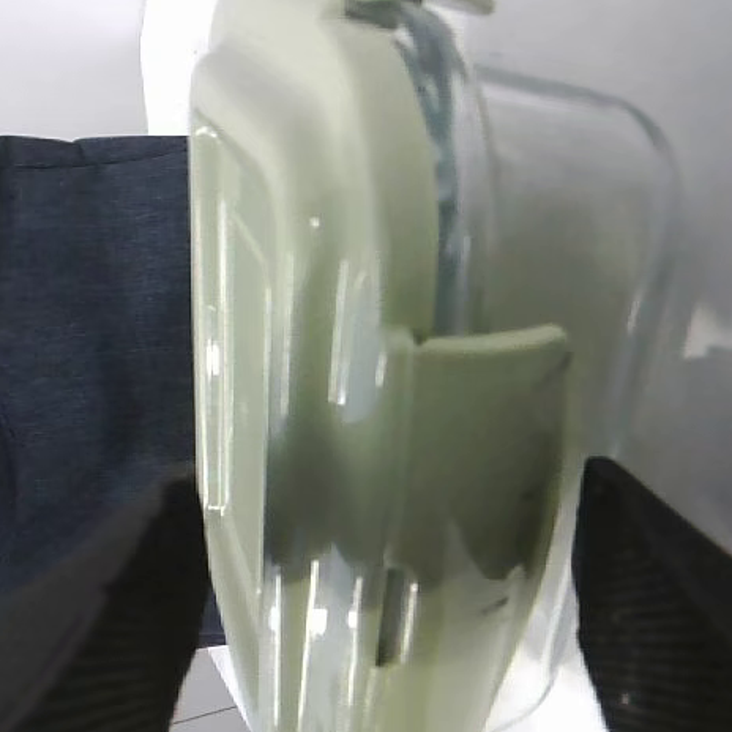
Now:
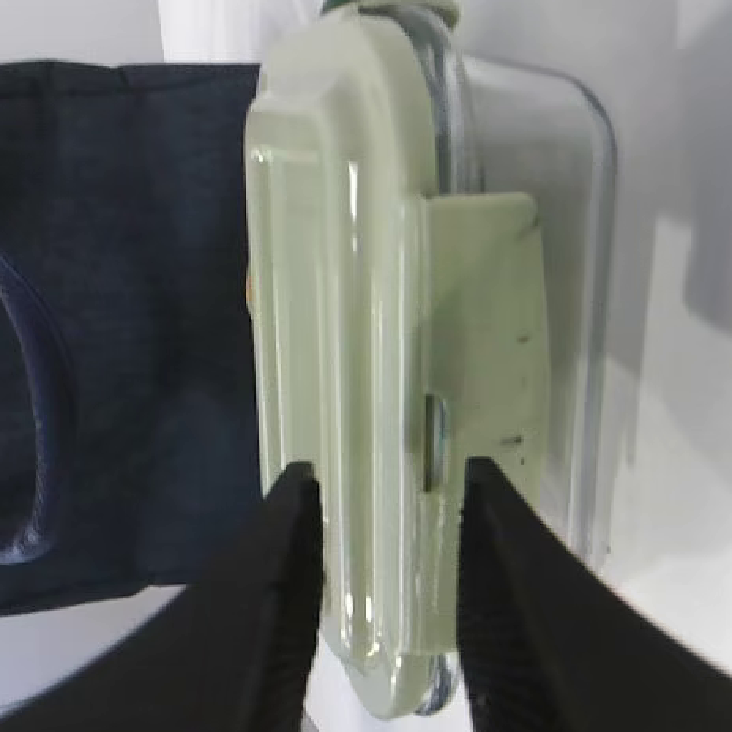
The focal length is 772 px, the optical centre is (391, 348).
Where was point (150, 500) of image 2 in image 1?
hidden
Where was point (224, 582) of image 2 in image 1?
on the gripper
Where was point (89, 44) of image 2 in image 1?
[71, 109]
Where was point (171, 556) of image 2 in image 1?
hidden
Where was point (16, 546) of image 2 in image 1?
out of view
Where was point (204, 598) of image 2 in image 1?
on the gripper
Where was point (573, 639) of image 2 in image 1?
on the gripper
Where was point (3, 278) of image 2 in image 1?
out of view
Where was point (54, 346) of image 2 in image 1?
out of view
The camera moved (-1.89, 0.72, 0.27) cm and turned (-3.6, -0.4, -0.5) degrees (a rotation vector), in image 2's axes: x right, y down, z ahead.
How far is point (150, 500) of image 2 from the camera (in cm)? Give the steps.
Same point in image 1: hidden, so can't triangulate
Estimated depth ~ 33.3 cm
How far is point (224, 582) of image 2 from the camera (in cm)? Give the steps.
Same point in image 1: it moves with the camera, so can't triangulate
Estimated depth ~ 8.4 cm
